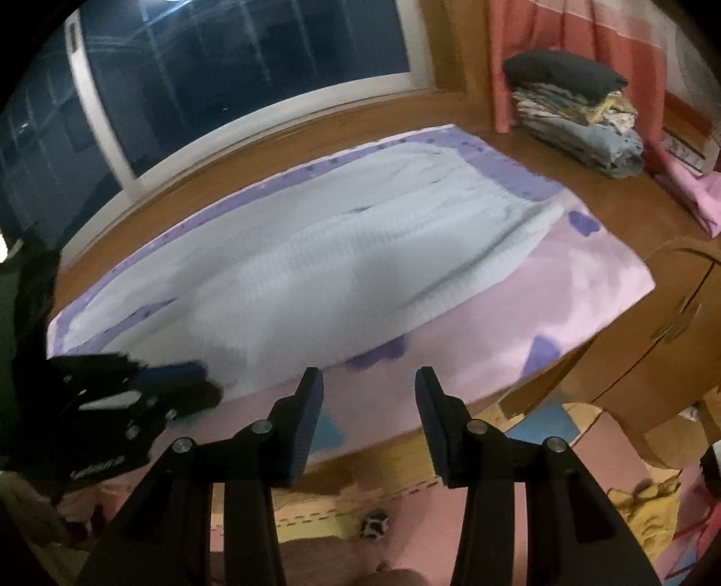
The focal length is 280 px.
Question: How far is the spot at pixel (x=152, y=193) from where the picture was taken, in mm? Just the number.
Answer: 436

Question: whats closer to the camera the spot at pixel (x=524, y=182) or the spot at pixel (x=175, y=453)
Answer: spot at pixel (x=175, y=453)

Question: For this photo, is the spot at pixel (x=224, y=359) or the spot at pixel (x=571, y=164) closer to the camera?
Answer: spot at pixel (x=224, y=359)

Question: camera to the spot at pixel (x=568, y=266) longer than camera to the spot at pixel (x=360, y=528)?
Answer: No.

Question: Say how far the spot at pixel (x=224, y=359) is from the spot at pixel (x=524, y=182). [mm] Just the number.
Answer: 386

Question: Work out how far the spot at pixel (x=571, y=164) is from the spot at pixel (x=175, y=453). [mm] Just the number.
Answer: 583

